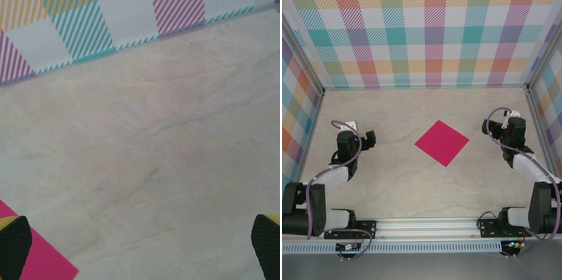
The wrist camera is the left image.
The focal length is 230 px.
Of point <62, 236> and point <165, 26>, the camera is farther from point <165, 26>.
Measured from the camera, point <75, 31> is 0.40 meters away.
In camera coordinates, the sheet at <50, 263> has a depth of 0.24 meters.
